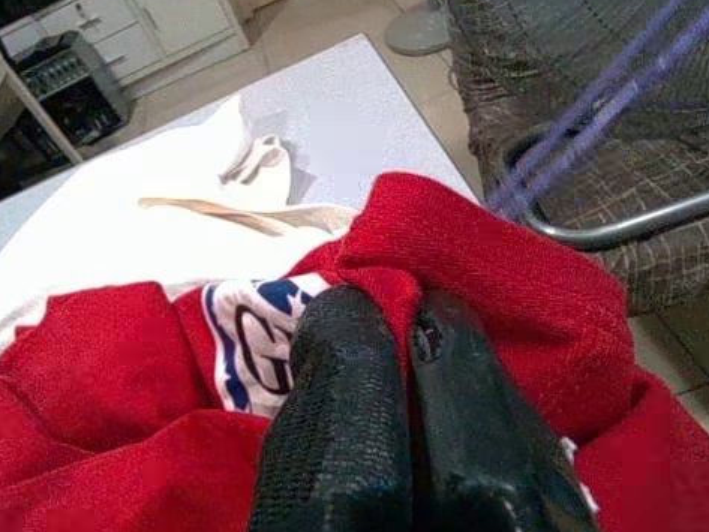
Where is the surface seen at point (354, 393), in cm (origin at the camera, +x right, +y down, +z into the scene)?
(0.0, 1.3, 6.4)

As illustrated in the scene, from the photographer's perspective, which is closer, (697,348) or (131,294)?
(131,294)

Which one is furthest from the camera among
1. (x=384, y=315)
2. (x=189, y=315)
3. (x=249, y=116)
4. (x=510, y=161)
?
(x=510, y=161)

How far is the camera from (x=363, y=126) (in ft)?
1.478

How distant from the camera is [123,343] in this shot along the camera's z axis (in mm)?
242

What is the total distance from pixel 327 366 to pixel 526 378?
0.042 meters

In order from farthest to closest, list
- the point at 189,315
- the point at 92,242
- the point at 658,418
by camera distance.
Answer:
the point at 92,242 > the point at 189,315 > the point at 658,418

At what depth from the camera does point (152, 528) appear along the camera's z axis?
0.173 metres

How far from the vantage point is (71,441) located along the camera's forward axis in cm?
21.5

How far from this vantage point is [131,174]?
0.410 meters

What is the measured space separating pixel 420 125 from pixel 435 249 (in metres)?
0.346

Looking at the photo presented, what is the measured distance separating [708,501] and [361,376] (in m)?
0.076

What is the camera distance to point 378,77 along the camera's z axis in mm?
494

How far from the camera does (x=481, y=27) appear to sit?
0.655 m

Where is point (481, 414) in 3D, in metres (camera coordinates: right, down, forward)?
(0.013, 0.015, 0.062)

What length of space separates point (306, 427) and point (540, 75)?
27.22 inches

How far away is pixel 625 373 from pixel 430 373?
0.048 m

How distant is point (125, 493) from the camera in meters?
0.179

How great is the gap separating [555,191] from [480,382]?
761mm

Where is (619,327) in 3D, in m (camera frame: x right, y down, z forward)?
(0.044, 0.010, 0.102)

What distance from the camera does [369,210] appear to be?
97 millimetres

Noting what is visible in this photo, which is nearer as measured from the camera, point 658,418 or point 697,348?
point 658,418
